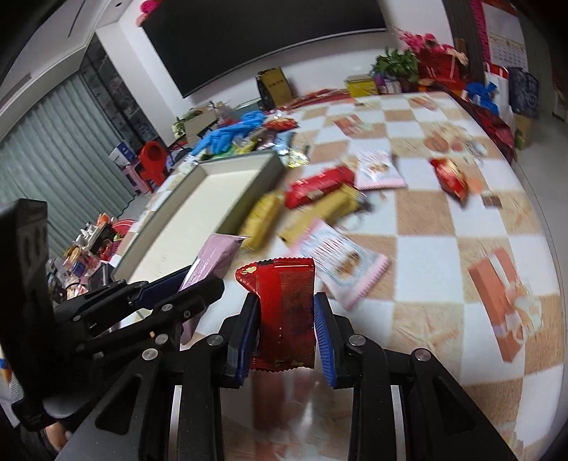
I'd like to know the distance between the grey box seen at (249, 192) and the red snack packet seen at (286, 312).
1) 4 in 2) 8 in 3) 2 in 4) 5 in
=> 2) 8 in
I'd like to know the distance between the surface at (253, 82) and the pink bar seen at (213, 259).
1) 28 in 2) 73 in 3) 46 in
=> 2) 73 in
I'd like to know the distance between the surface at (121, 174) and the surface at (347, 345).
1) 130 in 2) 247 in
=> 1) 130 in
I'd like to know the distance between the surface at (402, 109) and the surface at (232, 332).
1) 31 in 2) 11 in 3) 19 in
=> 3) 19 in
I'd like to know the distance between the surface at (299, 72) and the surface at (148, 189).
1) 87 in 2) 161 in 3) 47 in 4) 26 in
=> 1) 87 in
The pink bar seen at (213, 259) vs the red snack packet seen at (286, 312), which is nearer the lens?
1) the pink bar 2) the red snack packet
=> 2) the red snack packet
